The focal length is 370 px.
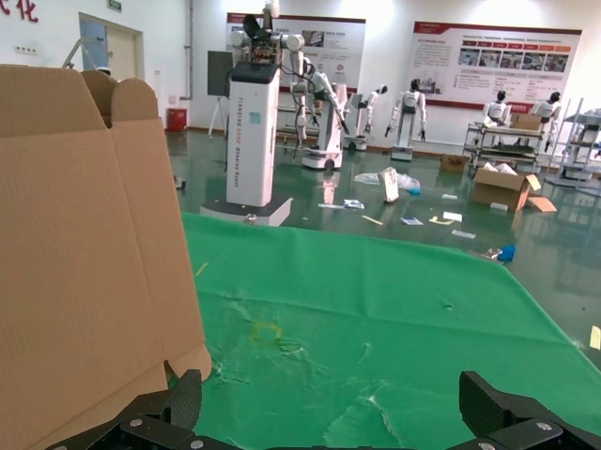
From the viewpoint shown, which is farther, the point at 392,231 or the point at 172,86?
the point at 172,86

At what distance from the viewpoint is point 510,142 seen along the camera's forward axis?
523.5 cm

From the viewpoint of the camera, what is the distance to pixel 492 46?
5.497 m

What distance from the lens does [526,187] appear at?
4068 millimetres

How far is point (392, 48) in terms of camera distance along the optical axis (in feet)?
19.151

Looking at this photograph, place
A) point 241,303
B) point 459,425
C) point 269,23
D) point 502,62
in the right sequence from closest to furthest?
point 459,425 < point 241,303 < point 269,23 < point 502,62

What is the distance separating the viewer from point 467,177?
541.9 centimetres

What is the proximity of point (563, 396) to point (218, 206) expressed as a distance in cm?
228.9

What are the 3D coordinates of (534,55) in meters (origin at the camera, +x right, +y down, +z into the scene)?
(3.445, -2.550, 5.394)

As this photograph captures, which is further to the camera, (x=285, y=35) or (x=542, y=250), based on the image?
(x=542, y=250)

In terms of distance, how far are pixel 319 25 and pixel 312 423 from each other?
671.4 centimetres

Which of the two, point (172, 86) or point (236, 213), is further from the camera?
point (172, 86)

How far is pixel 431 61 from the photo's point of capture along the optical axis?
5.746 meters

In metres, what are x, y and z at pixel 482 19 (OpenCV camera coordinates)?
(2.687, -3.119, 5.441)

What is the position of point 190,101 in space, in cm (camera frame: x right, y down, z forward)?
(-189.7, -212.5, 618.9)

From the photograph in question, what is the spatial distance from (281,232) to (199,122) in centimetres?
599.3

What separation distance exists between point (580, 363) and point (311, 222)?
106.10 inches

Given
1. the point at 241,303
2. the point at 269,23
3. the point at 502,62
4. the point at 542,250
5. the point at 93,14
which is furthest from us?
the point at 502,62

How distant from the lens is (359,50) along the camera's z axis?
6005mm

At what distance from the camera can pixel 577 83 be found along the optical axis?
533.6 centimetres

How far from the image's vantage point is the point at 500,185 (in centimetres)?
415.5

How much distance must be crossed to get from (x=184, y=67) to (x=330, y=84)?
2.737 metres

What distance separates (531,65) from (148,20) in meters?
5.693
